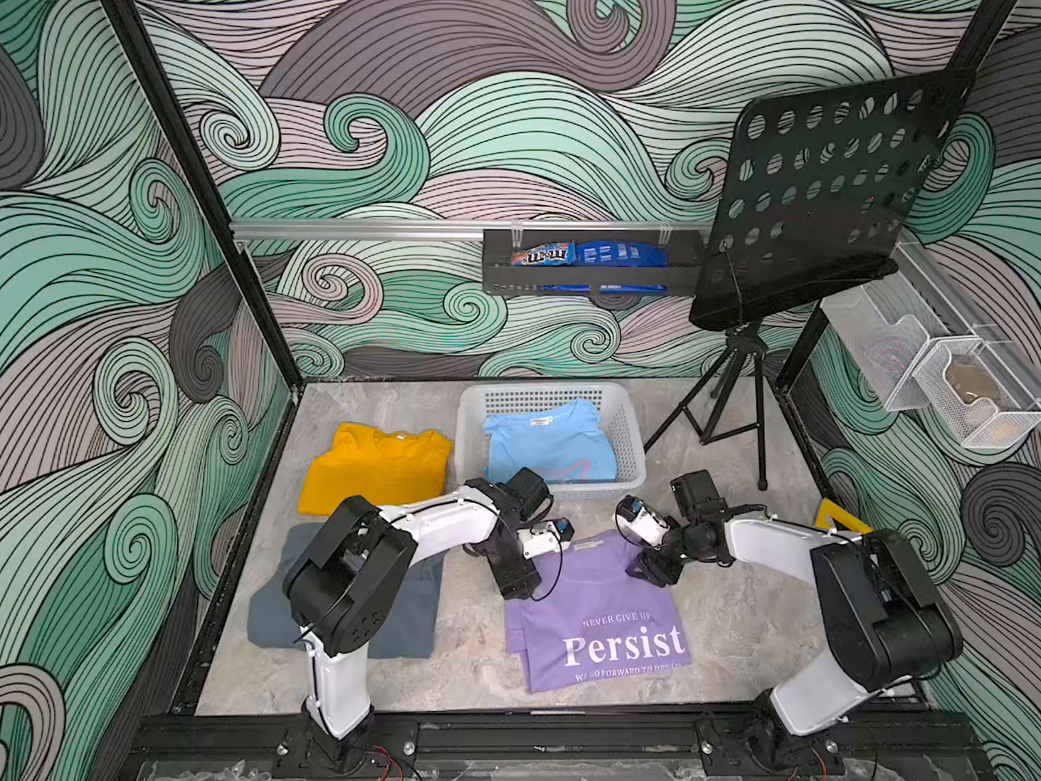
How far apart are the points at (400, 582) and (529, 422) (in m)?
0.629
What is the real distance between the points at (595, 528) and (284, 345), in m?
0.806
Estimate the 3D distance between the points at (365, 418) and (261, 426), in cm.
22.2
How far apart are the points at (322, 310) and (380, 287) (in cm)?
14.6
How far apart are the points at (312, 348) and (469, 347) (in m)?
0.368
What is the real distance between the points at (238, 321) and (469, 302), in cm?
46.8
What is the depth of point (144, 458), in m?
0.779
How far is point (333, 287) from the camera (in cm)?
108.6
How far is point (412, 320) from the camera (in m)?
1.158
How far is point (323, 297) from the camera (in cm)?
110.8
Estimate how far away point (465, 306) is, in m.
1.135
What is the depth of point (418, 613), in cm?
84.8
